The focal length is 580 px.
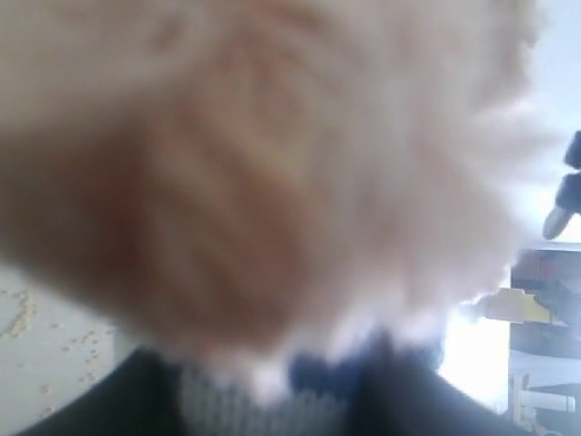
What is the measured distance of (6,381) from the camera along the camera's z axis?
0.617 feet

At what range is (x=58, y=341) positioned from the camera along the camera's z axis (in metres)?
0.21

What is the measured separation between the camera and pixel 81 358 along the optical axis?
8.57 inches

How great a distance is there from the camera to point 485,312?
148.0 cm

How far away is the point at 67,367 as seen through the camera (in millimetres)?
211

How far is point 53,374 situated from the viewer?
0.675 feet

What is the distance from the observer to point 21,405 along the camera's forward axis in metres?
0.19
